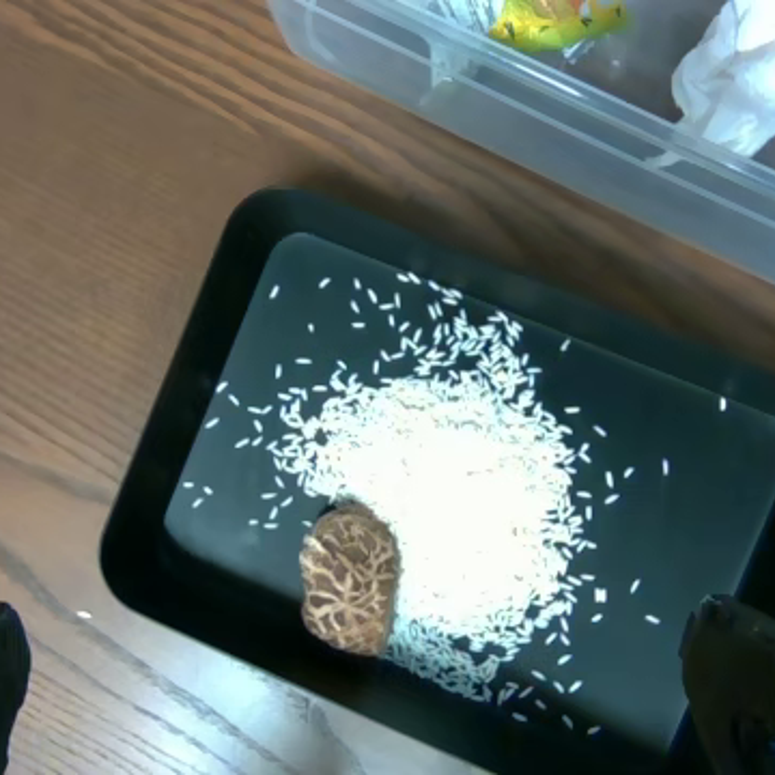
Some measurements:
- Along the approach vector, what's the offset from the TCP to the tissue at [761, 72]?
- ~23.3 cm
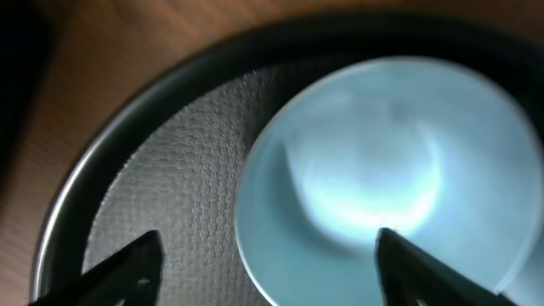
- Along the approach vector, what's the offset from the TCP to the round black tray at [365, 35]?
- ~7.1 cm
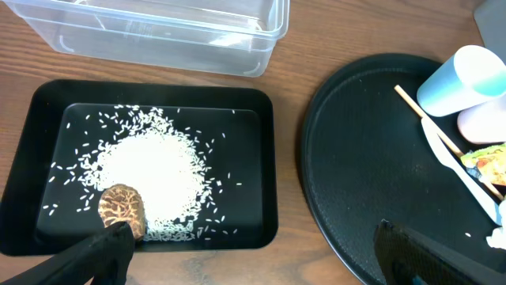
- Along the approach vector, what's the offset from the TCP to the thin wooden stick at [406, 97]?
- ~31.0 cm
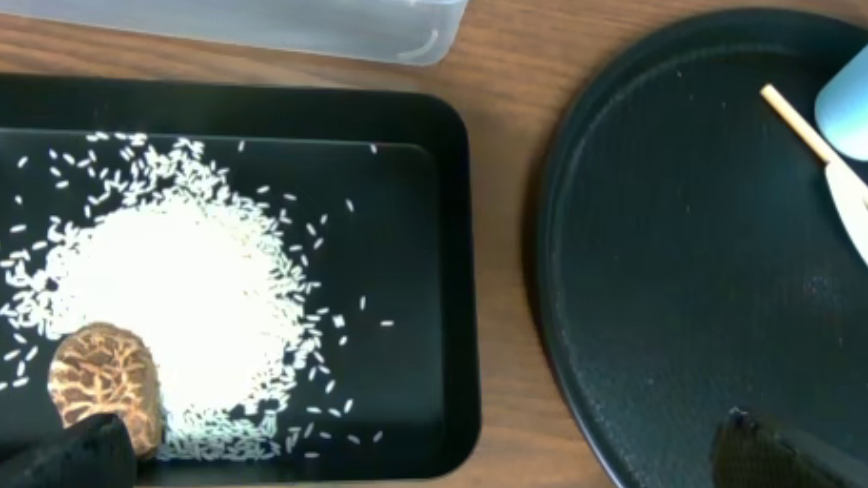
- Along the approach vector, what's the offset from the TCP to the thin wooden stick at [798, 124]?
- ~30.5 cm
